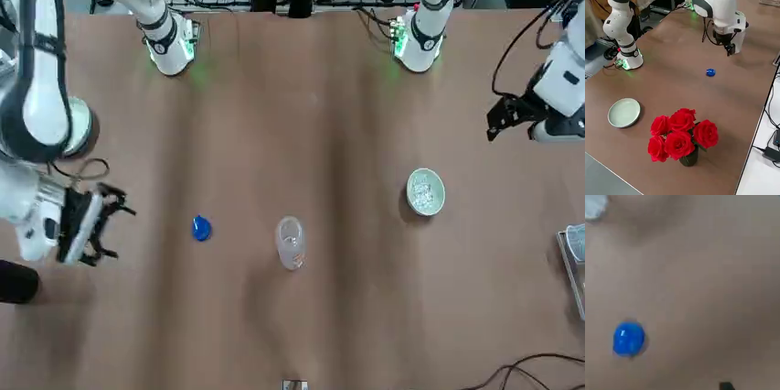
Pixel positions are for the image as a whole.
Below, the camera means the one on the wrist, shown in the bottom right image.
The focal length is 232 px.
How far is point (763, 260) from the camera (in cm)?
45.3
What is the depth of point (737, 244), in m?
0.47
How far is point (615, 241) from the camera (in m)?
0.52
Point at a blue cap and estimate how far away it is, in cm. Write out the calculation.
Location: (628, 340)
Edges: (613, 338), (646, 338)
Size in the image = 646 − 613 = 33 px
Actual size ≈ 6.6 cm
Distance = focal length × actual size ÷ size in the image = 232 × 6.6 ÷ 33 = 46.4 cm
